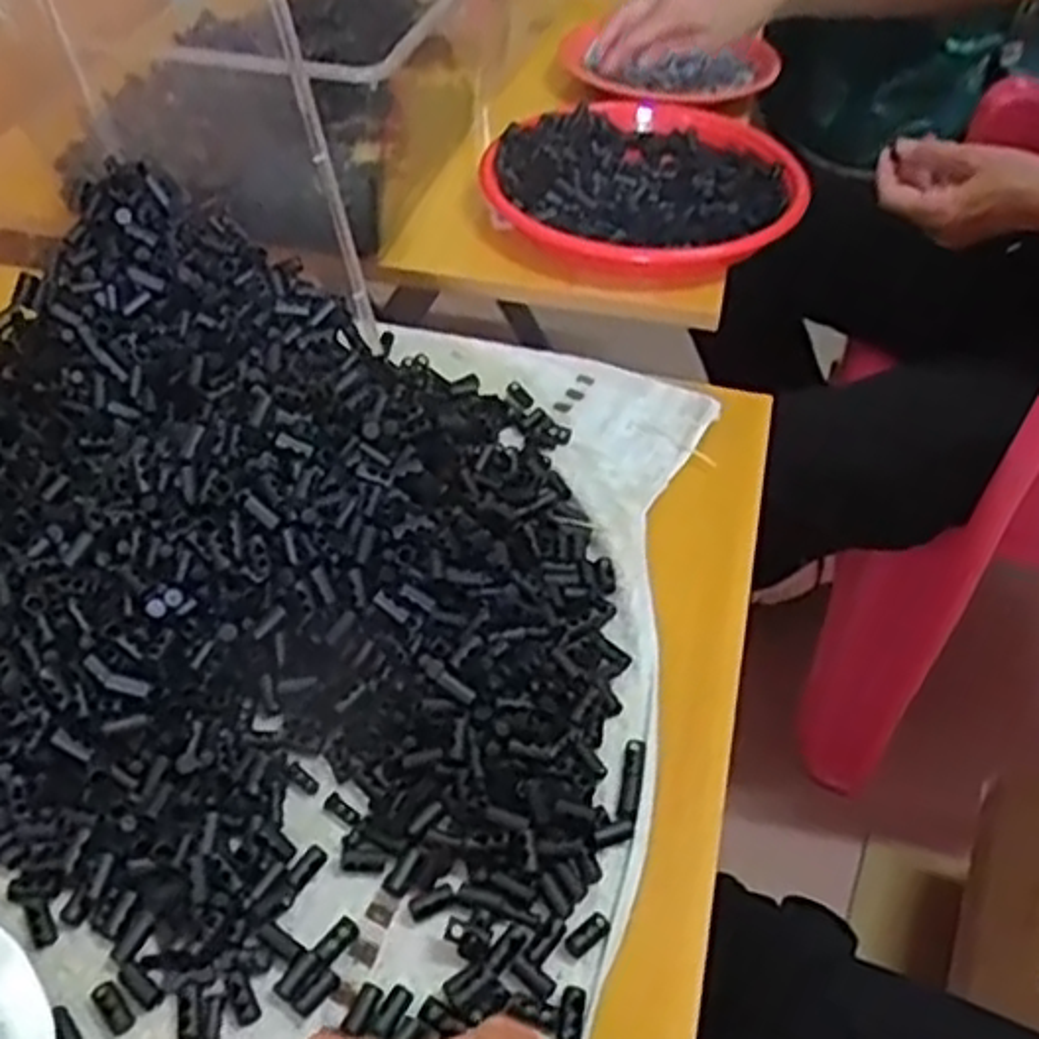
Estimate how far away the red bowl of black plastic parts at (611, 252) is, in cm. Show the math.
Edge pixels: (483, 156), (799, 222)
Physical size ≈ 24.8 cm
Size in the image = √((799 - 483)² + (222 - 156)²) = 323 px
Focal length ≈ 1100 px
Depth = focal length · physical size / size in the image = 1100 · 24.8 / 323 = 84.5 cm
